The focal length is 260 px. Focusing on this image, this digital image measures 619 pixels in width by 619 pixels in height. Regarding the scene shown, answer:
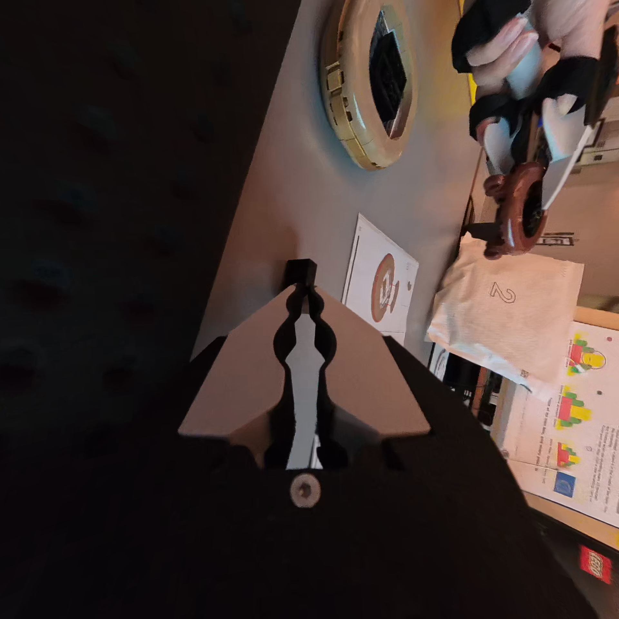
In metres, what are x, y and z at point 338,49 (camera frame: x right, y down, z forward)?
(0.016, -0.140, 0.140)

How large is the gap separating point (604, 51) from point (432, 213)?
0.190 meters

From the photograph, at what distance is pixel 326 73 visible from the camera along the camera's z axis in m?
0.148

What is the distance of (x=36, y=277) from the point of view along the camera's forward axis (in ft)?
0.216

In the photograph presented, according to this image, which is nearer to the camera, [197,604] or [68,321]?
[197,604]

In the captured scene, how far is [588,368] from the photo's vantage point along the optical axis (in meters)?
0.414

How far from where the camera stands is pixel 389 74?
0.168 m

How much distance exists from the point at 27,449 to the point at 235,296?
0.089 meters

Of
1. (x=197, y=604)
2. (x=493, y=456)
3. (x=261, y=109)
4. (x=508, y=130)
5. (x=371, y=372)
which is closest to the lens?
(x=197, y=604)

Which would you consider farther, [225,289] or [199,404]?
[225,289]

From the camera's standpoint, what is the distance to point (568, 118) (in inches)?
8.13

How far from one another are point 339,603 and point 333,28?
220 mm

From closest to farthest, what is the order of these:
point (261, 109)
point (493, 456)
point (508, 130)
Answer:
point (493, 456) → point (261, 109) → point (508, 130)

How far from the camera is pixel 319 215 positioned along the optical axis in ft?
0.592

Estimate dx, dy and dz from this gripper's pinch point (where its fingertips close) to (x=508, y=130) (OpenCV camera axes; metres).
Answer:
(0.184, -0.151, 0.085)

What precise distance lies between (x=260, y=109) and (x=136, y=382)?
0.118 meters

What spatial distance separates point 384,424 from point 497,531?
27 mm

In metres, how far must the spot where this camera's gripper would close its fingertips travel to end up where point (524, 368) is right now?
0.414

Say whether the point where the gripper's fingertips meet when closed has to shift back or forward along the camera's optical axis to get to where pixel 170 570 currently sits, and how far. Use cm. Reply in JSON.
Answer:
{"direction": "back", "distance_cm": 11.2}

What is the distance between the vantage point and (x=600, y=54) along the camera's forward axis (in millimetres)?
182

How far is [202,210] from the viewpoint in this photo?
9.7cm

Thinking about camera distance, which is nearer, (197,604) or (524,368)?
(197,604)

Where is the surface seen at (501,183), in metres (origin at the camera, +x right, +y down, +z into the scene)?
(0.158, -0.104, 0.214)

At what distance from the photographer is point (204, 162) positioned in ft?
0.309

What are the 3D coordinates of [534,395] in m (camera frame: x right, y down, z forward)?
(0.335, 0.127, 0.386)

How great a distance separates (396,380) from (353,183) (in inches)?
6.90

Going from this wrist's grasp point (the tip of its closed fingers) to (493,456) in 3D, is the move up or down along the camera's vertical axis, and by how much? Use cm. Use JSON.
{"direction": "down", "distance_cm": 4.7}
